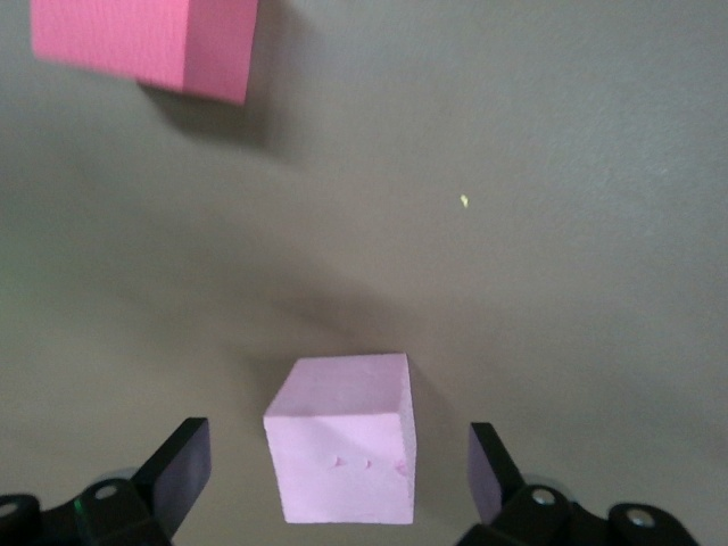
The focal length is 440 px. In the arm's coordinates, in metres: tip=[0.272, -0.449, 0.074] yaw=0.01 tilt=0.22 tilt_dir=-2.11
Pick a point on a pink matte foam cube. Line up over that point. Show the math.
Pink matte foam cube: at (339, 420)
Going straight down, the gripper lands at: (346, 421)
Error right in the picture ~ -0.002 m
Error up in the picture ~ 0.002 m
Picture right, in the arm's axes = (cos(yaw), sin(yaw)) = (cos(0.01), sin(0.01)) = (1.000, 0.010)
Picture up, in the arm's axes = (-sin(yaw), cos(yaw)) = (-0.010, 1.000)
Move = error right * picture right + error up * picture up = -0.002 * (1.000, 0.010) + 0.002 * (-0.010, 1.000) = (-0.002, 0.002) m
Target = tip + move = (0.272, -0.449) + (-0.002, 0.002) = (0.270, -0.447) m
Distance to move = sqrt((-0.002)**2 + 0.002**2) = 0.003 m
Lined up already (within 0.02 m)? 0.003 < 0.02, so yes
